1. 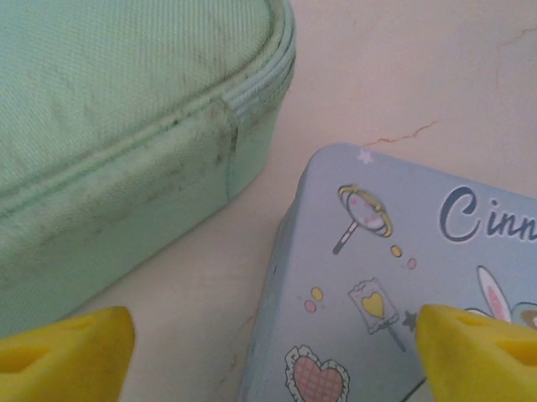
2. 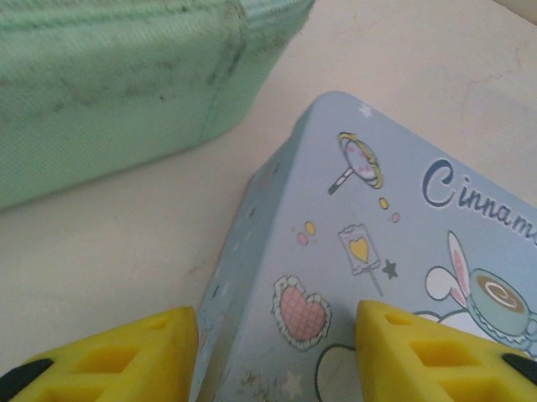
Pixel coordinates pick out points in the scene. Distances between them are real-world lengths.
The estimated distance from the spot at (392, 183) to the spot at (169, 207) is 0.101 metres.
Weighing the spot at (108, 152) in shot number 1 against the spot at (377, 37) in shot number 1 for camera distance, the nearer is the spot at (108, 152) in shot number 1.
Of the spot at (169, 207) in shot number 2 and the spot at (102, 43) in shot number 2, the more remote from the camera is the spot at (169, 207) in shot number 2.
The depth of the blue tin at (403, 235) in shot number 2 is 0.111 metres.
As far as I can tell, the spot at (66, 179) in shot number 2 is 0.129 metres from the camera.
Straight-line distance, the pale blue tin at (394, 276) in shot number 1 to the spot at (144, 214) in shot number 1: 0.089 metres.
